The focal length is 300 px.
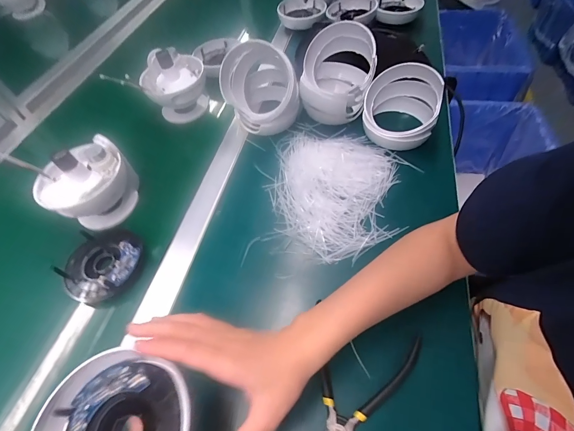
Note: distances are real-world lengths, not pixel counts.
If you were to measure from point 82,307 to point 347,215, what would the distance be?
14.70 inches

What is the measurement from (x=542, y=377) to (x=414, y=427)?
0.548 feet

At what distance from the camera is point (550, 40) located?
65.22 inches

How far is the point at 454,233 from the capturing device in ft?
1.01

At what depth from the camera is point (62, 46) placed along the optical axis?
103.3 cm

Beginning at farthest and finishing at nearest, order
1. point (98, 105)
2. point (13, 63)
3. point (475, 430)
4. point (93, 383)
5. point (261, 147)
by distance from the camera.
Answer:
1. point (13, 63)
2. point (98, 105)
3. point (261, 147)
4. point (475, 430)
5. point (93, 383)

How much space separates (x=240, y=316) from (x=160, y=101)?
1.356ft

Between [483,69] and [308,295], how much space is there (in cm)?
91.1

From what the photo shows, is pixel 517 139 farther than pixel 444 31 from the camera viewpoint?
No

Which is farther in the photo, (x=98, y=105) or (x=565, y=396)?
(x=98, y=105)

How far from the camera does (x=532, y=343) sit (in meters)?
0.21

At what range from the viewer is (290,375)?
0.24 metres

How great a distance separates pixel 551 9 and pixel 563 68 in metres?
0.45

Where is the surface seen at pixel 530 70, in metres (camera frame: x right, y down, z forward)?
(0.694, -0.414, 0.858)

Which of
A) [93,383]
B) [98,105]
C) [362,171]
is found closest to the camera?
[93,383]

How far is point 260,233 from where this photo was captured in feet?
1.40

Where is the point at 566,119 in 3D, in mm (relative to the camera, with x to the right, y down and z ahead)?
(1393, -481, 1503)

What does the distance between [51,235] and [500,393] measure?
62.8 centimetres

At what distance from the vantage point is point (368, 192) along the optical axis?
17.63 inches

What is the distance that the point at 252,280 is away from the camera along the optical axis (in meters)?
0.39

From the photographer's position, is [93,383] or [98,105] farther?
[98,105]

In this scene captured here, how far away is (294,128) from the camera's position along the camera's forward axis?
550 mm

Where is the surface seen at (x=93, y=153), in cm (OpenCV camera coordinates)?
(-26.3, -8.4, 40.8)
